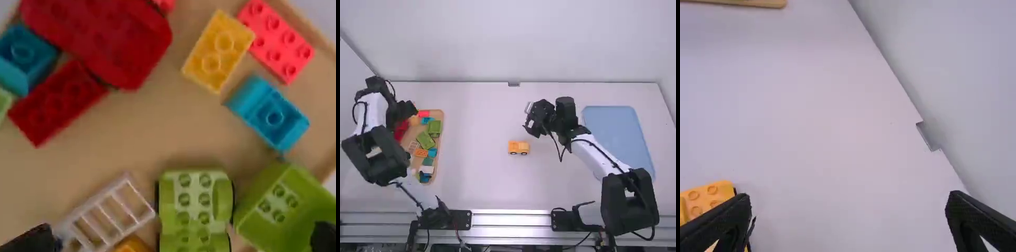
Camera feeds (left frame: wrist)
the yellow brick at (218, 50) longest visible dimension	5 centimeters.
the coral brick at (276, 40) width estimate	3 centimeters.
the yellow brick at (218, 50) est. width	3 centimeters.
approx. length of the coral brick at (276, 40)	7 centimeters.
